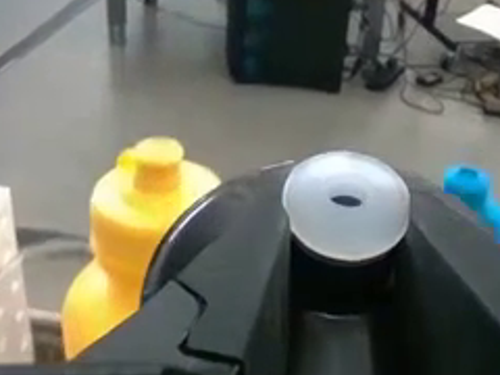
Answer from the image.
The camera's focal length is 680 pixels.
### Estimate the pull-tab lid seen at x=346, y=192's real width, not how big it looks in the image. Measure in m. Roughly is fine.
0.02 m

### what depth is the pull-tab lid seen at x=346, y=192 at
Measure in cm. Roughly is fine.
10 cm

